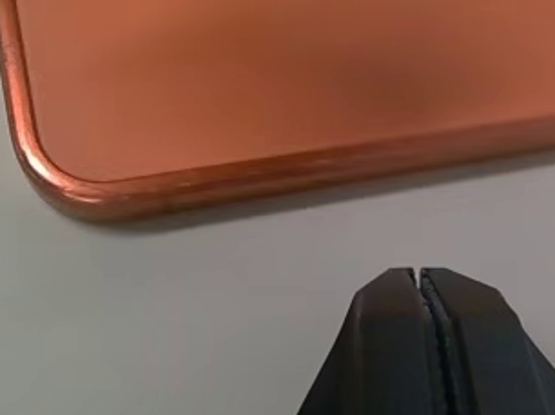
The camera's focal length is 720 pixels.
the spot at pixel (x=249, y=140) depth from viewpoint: 4.6 inches.
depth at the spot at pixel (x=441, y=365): 2.8 inches.
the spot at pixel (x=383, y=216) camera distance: 4.7 inches.
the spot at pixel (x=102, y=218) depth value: 4.5 inches.
